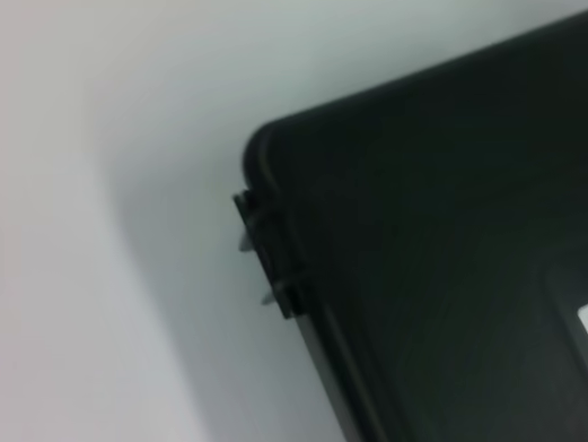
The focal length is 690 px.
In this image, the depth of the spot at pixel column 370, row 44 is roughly 16.4 in.
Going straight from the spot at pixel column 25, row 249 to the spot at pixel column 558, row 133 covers 10.2 in.
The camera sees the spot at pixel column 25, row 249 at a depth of 13.8 in.
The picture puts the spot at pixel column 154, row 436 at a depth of 13.5 in.
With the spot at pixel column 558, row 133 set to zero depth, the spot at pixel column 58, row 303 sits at 1.8 in.
